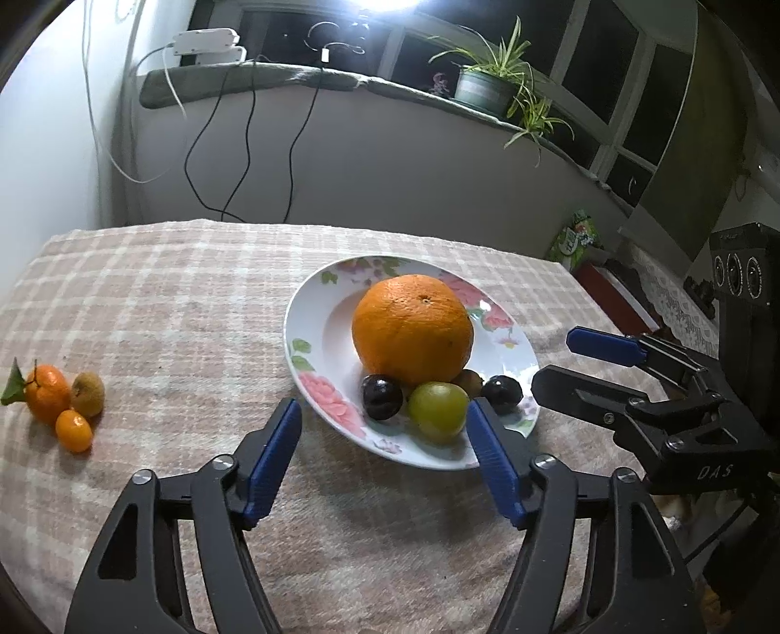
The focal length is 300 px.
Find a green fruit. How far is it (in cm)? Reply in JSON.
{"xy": [438, 409], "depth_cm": 14.0}
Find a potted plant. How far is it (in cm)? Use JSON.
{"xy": [479, 90], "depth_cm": 51.4}
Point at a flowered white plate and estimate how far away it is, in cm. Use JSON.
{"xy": [312, 312], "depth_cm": 19.0}
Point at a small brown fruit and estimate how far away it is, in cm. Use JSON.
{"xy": [469, 378], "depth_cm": 18.1}
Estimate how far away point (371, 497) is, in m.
0.138
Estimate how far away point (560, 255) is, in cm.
83.4
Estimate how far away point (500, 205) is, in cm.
70.2
